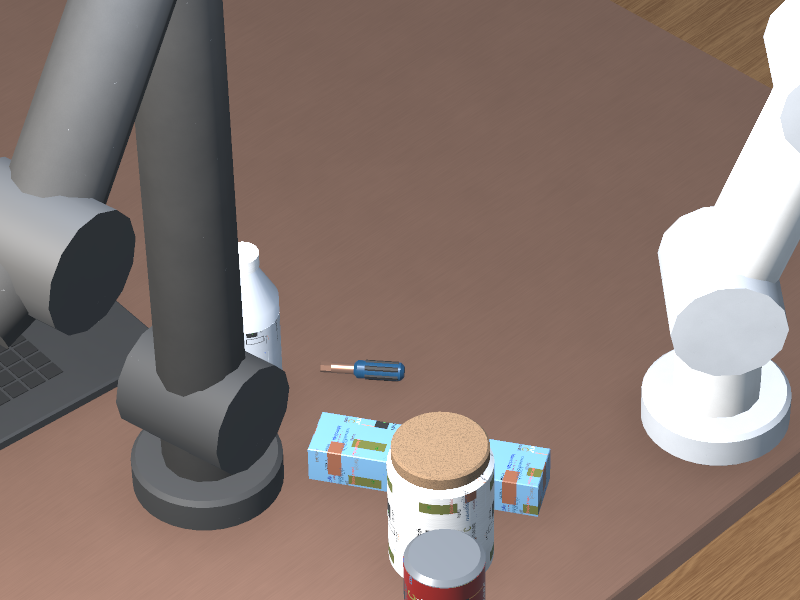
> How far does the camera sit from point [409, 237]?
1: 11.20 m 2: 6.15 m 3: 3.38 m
3: 3.38 m
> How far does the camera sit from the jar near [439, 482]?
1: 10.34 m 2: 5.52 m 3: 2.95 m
3: 2.95 m
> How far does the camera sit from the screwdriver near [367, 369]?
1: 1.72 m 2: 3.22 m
2: 3.22 m
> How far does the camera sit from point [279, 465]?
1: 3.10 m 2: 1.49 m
1: 3.10 m
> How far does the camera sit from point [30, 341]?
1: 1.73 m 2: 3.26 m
2: 3.26 m
